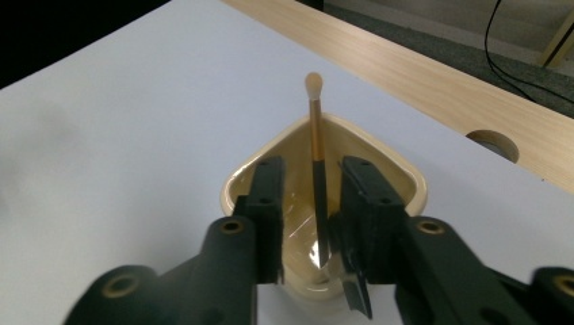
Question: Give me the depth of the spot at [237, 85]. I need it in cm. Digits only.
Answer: 36.3

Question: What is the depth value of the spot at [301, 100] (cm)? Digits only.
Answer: 33.2

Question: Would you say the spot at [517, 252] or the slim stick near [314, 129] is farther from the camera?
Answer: spot at [517, 252]

